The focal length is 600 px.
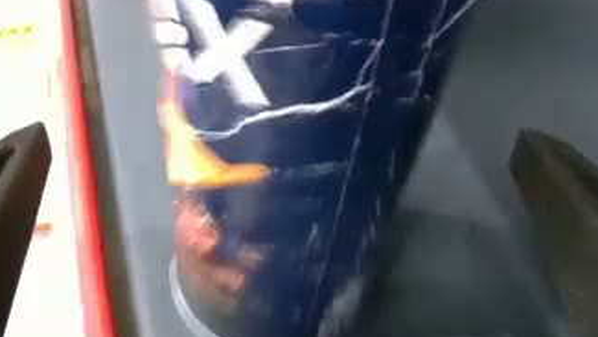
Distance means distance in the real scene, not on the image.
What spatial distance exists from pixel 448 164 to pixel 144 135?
124mm

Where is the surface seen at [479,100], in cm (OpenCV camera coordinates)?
(7.7, -3.0, 26.9)

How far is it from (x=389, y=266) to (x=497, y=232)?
4.4 centimetres

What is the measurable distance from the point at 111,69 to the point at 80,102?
0.074ft

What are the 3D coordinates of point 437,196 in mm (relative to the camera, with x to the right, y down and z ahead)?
(52, 11, 238)

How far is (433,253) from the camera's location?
0.223 meters

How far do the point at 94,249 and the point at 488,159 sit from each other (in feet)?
0.517

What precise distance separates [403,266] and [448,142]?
0.062m

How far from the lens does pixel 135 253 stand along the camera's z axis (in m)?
0.215

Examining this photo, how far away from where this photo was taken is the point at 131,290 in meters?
0.206

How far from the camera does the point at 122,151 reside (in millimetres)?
238

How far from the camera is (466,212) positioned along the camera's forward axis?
0.769 feet

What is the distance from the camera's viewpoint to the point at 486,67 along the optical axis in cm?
28.2

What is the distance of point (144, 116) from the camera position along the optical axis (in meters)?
0.250

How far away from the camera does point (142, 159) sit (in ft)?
0.777

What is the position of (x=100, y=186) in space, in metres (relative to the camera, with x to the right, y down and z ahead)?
(-0.078, 0.007, 0.229)

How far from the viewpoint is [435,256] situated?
0.728 feet

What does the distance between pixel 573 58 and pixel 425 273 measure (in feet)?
0.455
